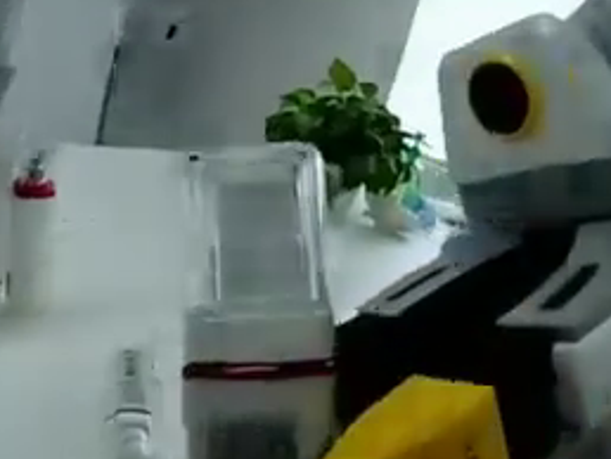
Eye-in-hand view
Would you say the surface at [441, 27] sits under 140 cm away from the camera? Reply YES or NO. NO
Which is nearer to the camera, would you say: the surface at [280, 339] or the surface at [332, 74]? the surface at [280, 339]
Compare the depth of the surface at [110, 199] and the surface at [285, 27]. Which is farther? the surface at [285, 27]
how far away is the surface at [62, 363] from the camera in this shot about 37.3 cm
